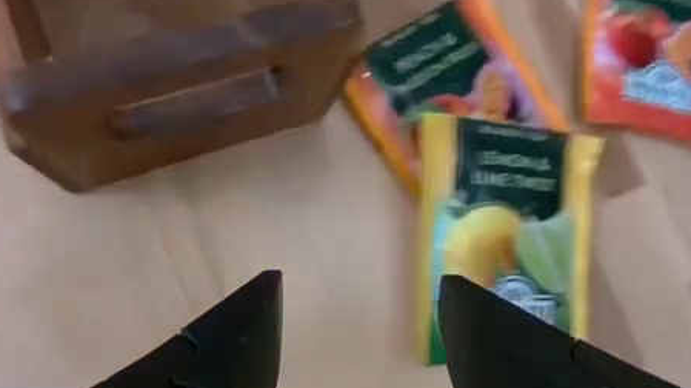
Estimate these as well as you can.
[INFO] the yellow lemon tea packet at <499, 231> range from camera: 0.16 metres
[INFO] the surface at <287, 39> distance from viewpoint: 0.10 metres
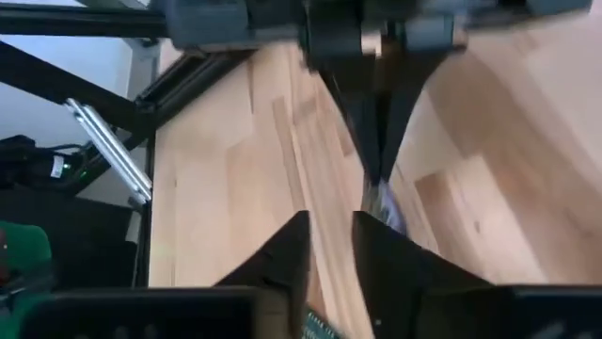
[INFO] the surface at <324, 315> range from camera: 0.21 metres
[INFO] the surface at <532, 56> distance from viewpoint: 0.18 metres
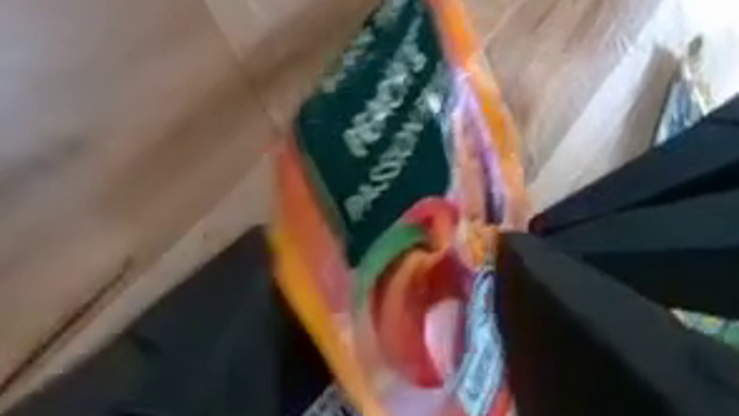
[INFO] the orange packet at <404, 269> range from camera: 0.11 metres
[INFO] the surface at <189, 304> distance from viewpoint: 0.08 metres
